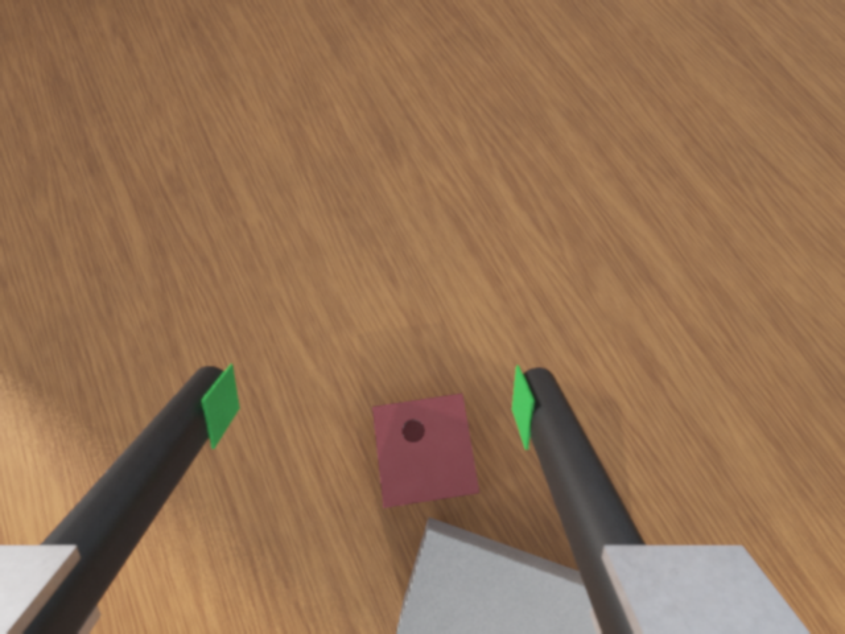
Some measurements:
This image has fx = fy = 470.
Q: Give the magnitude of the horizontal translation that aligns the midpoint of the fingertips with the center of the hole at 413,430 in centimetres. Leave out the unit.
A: 0.5
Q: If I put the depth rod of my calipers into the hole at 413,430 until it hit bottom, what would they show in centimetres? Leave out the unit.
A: 1.0
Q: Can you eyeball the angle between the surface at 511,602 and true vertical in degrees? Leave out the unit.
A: 90
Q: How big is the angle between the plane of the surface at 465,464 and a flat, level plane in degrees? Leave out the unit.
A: 0
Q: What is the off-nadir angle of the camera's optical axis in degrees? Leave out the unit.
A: 18
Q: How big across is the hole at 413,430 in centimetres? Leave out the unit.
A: 1.5
